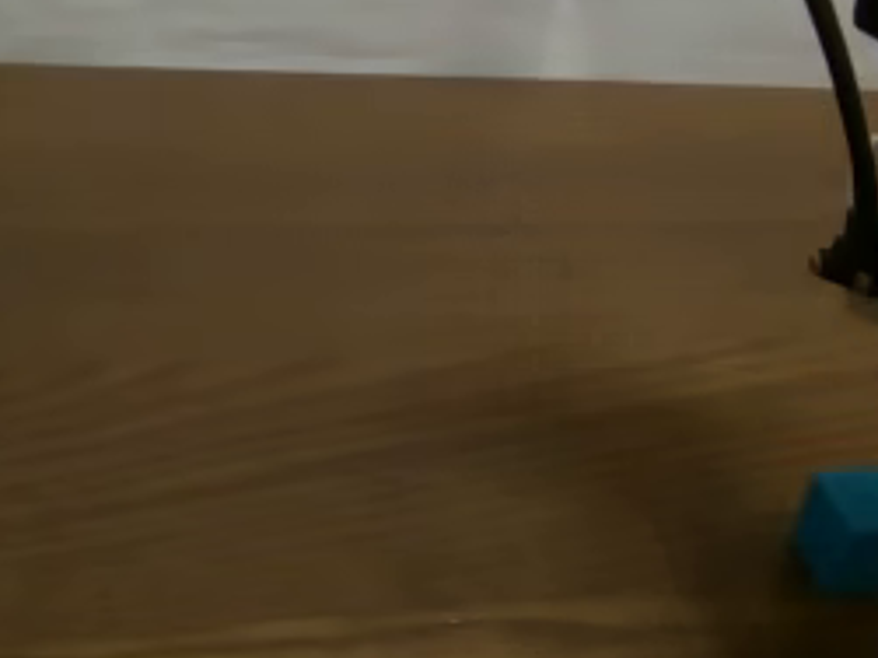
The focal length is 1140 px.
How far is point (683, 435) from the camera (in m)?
0.407
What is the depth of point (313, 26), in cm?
64.1
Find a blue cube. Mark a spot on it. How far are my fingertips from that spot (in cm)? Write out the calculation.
Where the fingertips would meet: at (404, 629), depth: about 9.6 cm
Blue cube: at (851, 516), depth: about 34.3 cm
Forward = object depth - fingertip depth = 34.3 - 9.6 = 24.7 cm
Right of the fingertips: about 13.6 cm
Down from the fingertips: about 5.7 cm
Straight-line distance = sqrt(forward^2 + right^2 + down^2) = sqrt(24.7^2 + 13.6^2 + 5.7^2) = 28.8 cm
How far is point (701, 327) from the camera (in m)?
0.473
